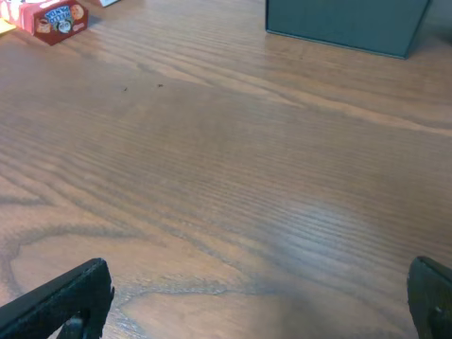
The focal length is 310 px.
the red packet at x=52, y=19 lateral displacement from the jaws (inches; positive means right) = -10
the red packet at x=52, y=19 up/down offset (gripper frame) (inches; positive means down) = -3
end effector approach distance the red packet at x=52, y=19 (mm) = 353
